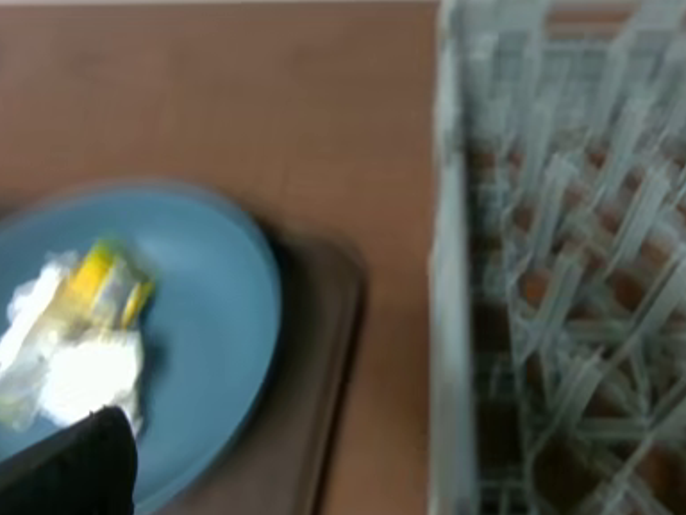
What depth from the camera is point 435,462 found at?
301mm

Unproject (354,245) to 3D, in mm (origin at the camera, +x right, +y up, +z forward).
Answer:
(9, 8, 389)

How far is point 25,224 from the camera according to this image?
14.46 inches

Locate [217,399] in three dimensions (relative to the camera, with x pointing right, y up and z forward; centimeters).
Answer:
(-6.7, -7.7, 32.7)

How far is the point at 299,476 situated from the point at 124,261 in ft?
0.554

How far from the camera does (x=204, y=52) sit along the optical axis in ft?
1.733

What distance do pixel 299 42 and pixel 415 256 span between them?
0.257m

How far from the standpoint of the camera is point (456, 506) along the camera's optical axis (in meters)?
0.197

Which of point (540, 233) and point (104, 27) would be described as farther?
point (104, 27)

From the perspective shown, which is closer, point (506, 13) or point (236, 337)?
point (236, 337)

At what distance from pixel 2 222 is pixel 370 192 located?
0.855 ft

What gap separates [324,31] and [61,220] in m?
0.285

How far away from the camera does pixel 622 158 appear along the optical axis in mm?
350

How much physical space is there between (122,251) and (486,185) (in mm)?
239

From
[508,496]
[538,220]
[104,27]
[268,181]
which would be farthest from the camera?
[104,27]

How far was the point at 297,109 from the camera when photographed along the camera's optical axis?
18.60 inches

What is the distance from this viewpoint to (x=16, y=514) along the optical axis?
0.074 m

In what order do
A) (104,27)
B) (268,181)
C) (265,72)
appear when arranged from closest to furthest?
(268,181) → (265,72) → (104,27)

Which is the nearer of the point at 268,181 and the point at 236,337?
the point at 236,337

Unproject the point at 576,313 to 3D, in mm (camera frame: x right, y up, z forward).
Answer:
(135, -33, 324)

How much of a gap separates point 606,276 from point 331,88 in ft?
0.884

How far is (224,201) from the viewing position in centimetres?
42.5

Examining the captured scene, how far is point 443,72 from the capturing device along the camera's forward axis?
0.330 meters
